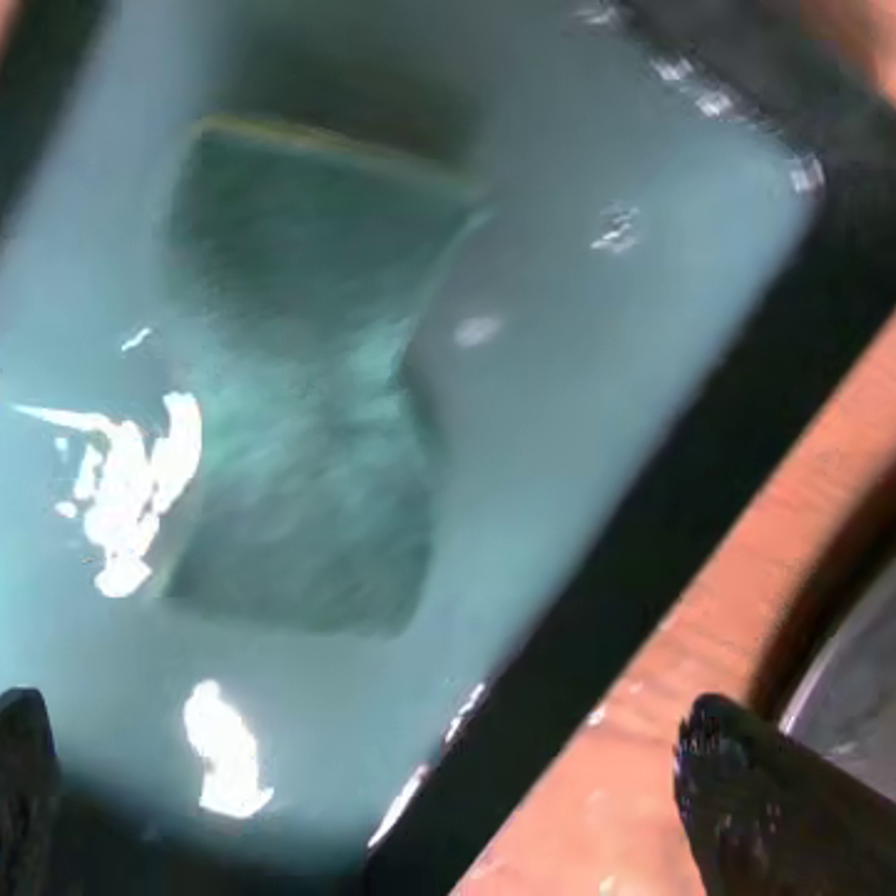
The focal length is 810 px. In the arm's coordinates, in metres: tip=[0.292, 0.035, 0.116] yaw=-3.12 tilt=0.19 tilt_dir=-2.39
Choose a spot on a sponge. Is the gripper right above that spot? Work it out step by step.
Sponge: at (309, 374)
Going straight down, the gripper lands at: (302, 458)
Offset right in the image ≈ 0.002 m
Offset up in the image ≈ 0.020 m
Image right, in the arm's axes = (cos(yaw), sin(yaw)) = (cos(-3.12), sin(-3.12)) = (-1.000, -0.022)
Image up, in the arm's axes = (-sin(yaw), cos(yaw)) = (0.022, -1.000)
Move = offset right × image right + offset up × image up = 0.002 × (-1.000, -0.022) + 0.020 × (0.022, -1.000) = (-0.002, -0.020) m
New position = tip + move = (0.292, 0.035) + (-0.002, -0.020) = (0.290, 0.015) m
Length of the move = √((-0.002)² + (-0.020)²) = 0.02010 m
Lined up (within 0.02 m)? 0.02010 ≥ 0.02, so no
